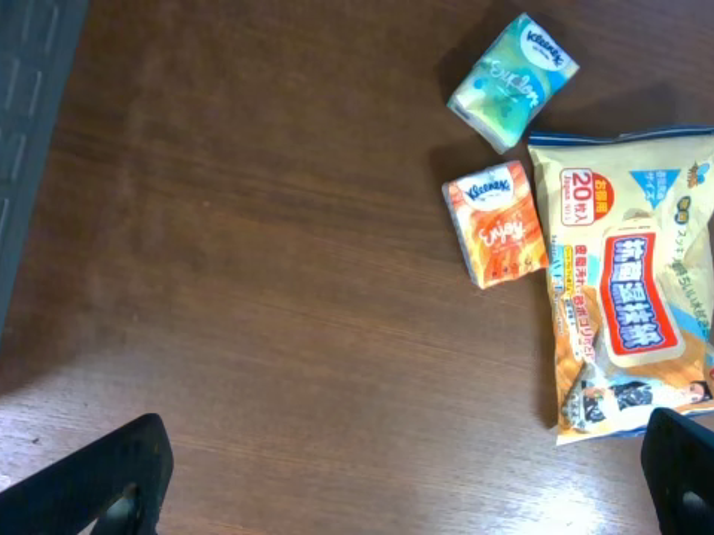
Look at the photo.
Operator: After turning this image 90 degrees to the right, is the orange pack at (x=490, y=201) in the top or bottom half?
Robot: bottom
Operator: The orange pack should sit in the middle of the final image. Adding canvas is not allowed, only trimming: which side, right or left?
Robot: left
